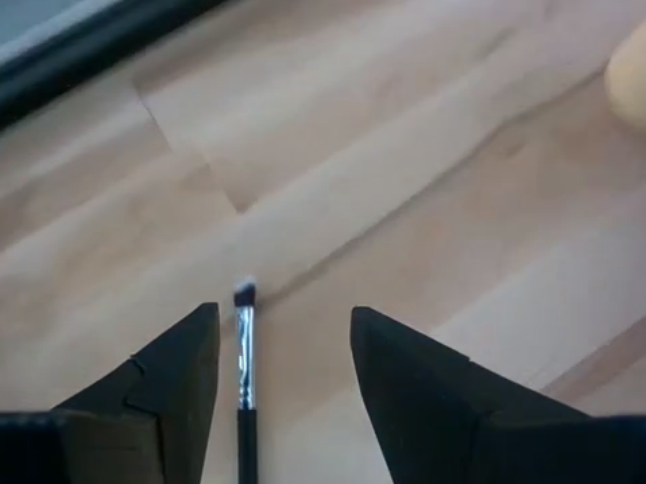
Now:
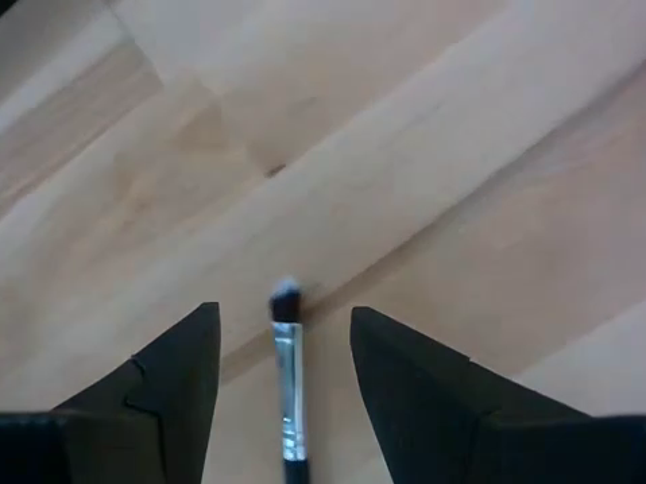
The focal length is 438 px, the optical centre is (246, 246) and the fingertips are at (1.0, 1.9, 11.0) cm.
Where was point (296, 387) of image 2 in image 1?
[250, 357]
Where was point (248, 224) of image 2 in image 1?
[223, 240]
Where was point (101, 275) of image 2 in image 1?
[110, 274]
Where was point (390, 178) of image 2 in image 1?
[327, 210]
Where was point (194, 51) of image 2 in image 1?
[197, 128]
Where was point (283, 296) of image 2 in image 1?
[244, 289]
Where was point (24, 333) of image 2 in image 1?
[43, 315]
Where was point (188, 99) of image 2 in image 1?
[188, 160]
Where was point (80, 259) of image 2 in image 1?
[94, 262]
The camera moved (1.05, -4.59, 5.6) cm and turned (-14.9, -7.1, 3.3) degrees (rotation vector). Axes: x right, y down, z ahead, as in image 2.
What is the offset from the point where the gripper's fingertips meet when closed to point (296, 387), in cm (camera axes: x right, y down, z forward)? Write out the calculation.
Match in image 1: (250, 357)
Lens distortion: small
Without the rotation = (250, 357) rotated by (14.9, 7.1, -3.3) degrees = (307, 239)
Disparity in y = 239 − 387 = -148 px
Pixels from centre = 239 − 246 = -7 px
Depth = (focal length × move down − pixels from centre × move ahead) / disparity = (438 × (-4.59) − (-7) × 5.6) / (-148) = (-2010.42 − (-39.2)) / (-148) = -1971.22 / (-148) = 13.3 cm
Right of the camera = (x − centre x) × depth / focal length = (296 − 246) × 13.3 / 438 = 1.5 cm
Down from the camera = (y − centre y) × depth / focal length = (387 − 246) × 13.3 / 438 = 4.3 cm
Offset = (right, down, depth) − fingertips = (1.5, 4.3, 13.3) − (1.0, 1.9, 11.0) = (0.5, 2.4, 2.3) cm
Between the fingers? no
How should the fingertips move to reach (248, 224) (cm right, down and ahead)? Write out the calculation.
Match in image 1: (223, 240)
Lens distortion: small
Without the rotation = (223, 240) rotated by (14.9, 7.1, -3.3) degrees = (274, 123)
Disparity in y = 123 − 224 = -101 px
Pixels from centre = 123 − 246 = -123 px
Depth = (focal length × move down − pixels from centre × move ahead) / disparity = (438 × (-4.59) − (-123) × 5.6) / (-101) = (-2010.42 − (-688.8)) / (-101) = -1321.62 / (-101) = 13.1 cm
Right of the camera = (x − centre x) × depth / focal length = (248 − 246) × 13.1 / 438 = 0.1 cm
Down from the camera = (y − centre y) × depth / focal length = (224 − 246) × 13.1 / 438 = -0.7 cm
Offset = (right, down, depth) − fingertips = (0.1, -0.7, 13.1) − (1.0, 1.9, 11.0) = (-0.9, -2.6, 2.1) cm
Between the fingers? no
